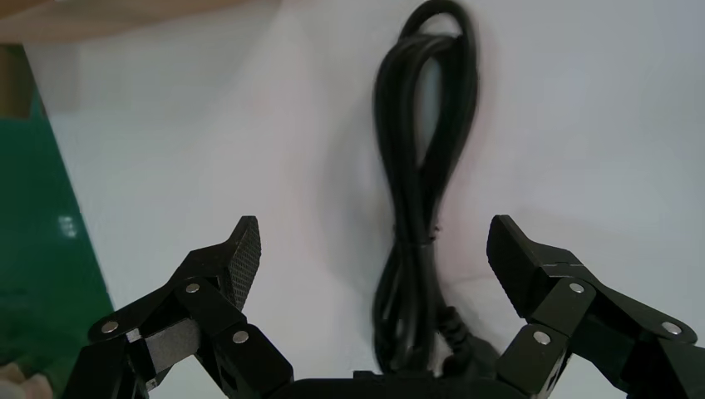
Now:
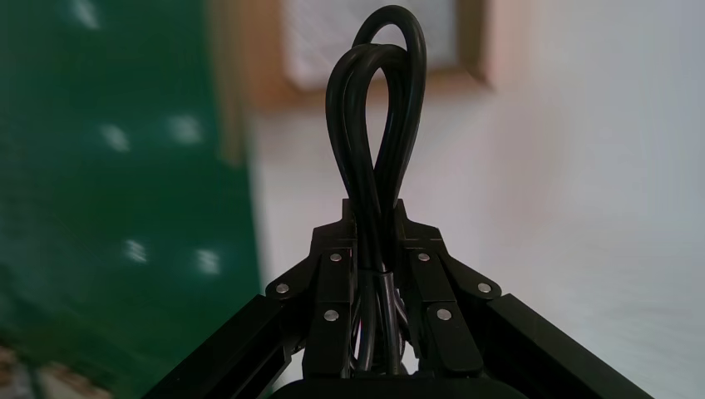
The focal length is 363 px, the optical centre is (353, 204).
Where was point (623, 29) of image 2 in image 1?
out of view
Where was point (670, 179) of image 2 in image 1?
[542, 122]
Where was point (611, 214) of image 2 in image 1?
[484, 171]
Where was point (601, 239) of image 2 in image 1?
[476, 201]
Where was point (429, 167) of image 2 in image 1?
[280, 129]
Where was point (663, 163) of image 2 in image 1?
[533, 103]
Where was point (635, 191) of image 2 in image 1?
[507, 140]
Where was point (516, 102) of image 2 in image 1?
[365, 39]
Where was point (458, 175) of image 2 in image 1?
[313, 137]
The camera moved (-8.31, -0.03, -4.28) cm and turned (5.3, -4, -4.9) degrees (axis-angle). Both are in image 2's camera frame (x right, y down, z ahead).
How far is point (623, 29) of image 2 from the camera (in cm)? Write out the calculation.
Same point in image 1: out of view, so can't triangulate
Depth by eye ≈ 21.4 cm
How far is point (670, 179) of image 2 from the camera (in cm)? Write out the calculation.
Same point in image 1: (542, 122)
Lens distortion: small
Corrected for the turn = (542, 122) rotated by (-5.3, 4, 4.9) degrees = (577, 172)
Shift in x = 577 - 670 = -93 px
Pixels from centre = 577 - 353 = 224 px
Depth = (focal length × move right - pixels from centre × move ahead) / shift = (363 × (-8.31) - 224 × (-4.28)) / (-93) = (-3016.53 - (-958.72)) / (-93) = -2057.81 / (-93) = 22.1 cm
